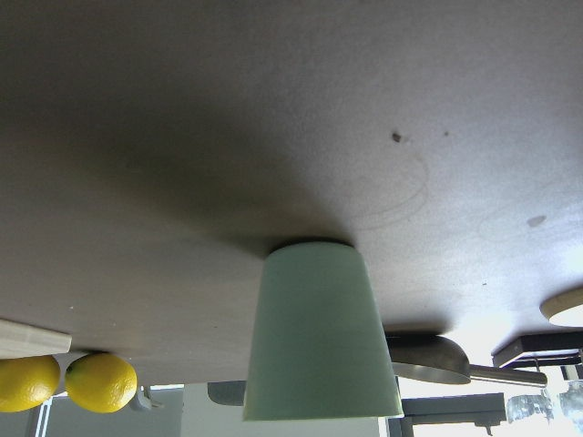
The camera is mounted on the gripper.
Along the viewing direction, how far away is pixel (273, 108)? 12.6 centimetres
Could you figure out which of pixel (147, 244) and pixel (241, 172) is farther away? pixel (147, 244)
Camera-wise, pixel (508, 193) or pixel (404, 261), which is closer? pixel (508, 193)
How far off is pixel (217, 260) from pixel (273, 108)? 13.2 centimetres
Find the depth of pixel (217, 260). 24.0 centimetres
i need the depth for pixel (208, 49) 10.5 centimetres
